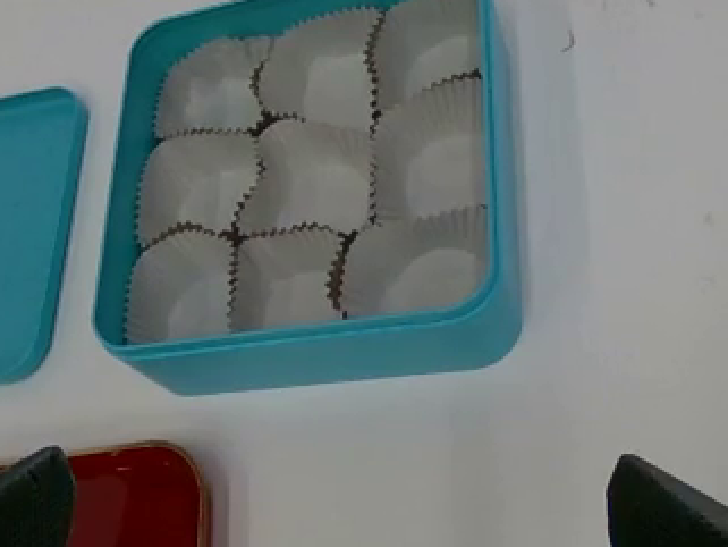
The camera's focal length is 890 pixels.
Determine whether the spot at <318, 405> or the spot at <32, 321> is closer to the camera.
the spot at <318, 405>
Looking at this photo, what's the depth of the spot at <597, 436>?
35.8 centimeters
Find the depth of the spot at <688, 332>.
36.6 centimeters
what depth is the spot at <570, 214> at
40.8 centimeters
Give me the range from the camera to the spot at <325, 10>.
46.4 centimeters
Estimate how far from the lens the spot at <250, 498> is.
39.5 centimeters
